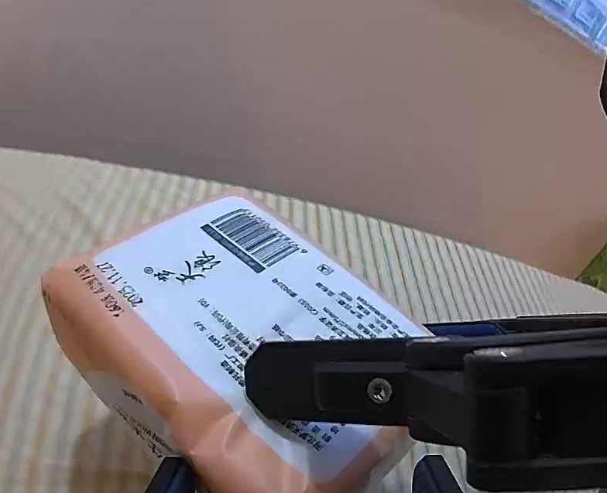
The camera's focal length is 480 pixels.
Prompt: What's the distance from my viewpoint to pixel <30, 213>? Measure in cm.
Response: about 24.2 cm

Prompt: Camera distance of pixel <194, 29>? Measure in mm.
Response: about 518 mm

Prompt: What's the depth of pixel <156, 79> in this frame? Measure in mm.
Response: about 553 mm

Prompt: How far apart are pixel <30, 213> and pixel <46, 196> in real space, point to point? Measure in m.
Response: about 0.018 m

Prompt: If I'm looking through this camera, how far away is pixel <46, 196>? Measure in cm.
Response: about 25.6 cm

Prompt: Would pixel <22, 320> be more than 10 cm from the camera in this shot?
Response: yes

